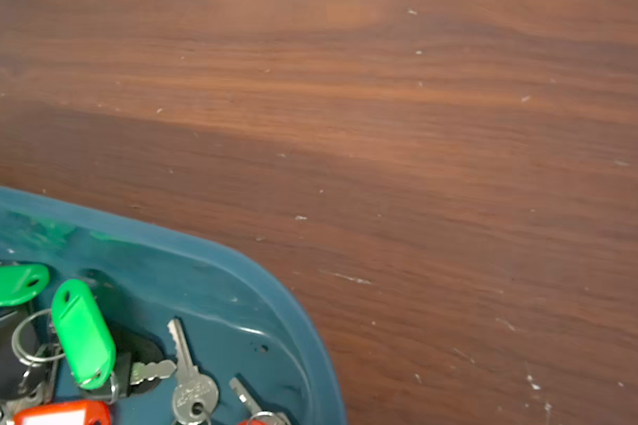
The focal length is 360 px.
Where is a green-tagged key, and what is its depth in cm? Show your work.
Pixel: (82, 330)
Edge pixels: (62, 283), (103, 383)
Span in the image = √((103 - 62)² + (383 - 283)²) = 108 px
True span ≈ 4.4 cm
Depth = focal length × true span / span in the image = 360 × 4.4 / 108 = 14.7 cm
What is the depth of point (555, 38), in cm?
17.9
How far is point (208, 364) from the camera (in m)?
0.156
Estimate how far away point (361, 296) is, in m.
0.155
